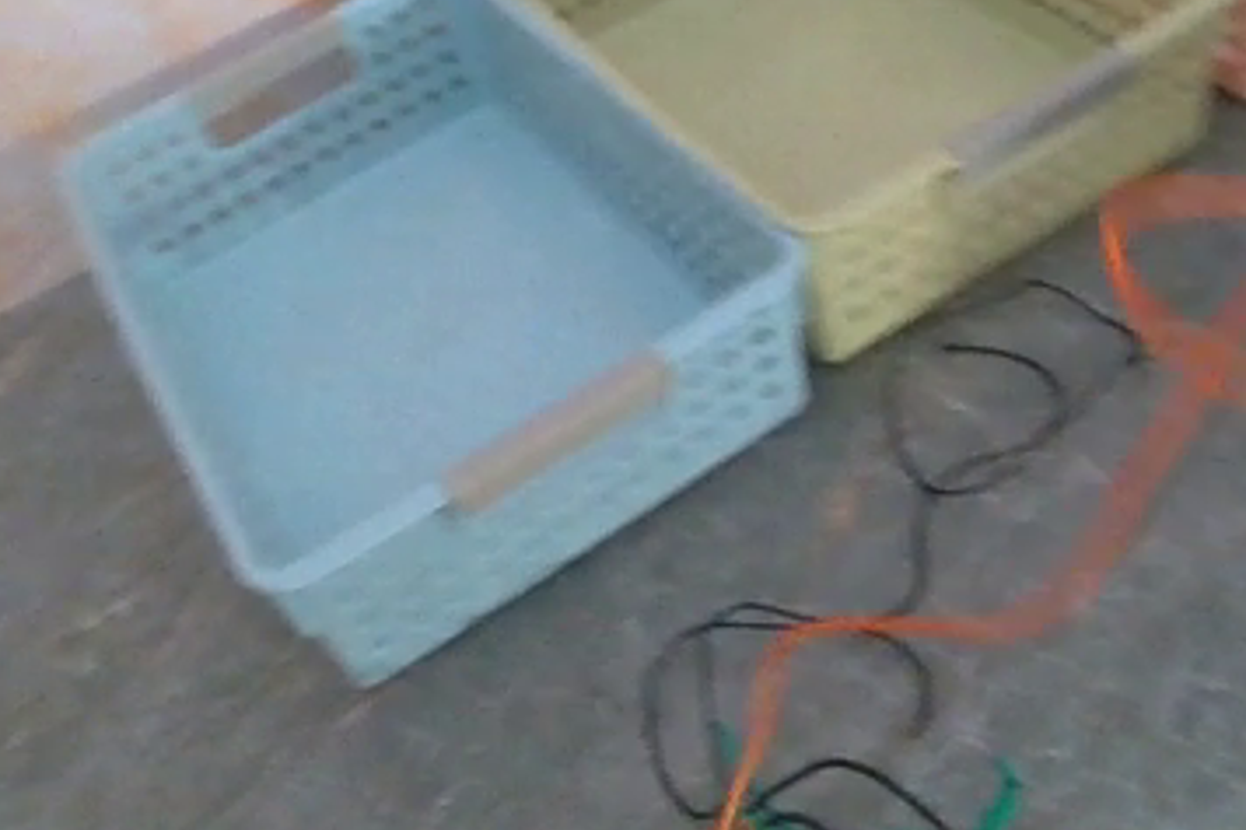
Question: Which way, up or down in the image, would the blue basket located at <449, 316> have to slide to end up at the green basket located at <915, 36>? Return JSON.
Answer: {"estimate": "up"}

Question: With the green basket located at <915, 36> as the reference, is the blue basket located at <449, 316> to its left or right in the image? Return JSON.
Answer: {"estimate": "left"}

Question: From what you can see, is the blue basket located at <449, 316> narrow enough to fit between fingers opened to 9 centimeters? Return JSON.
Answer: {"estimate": false}

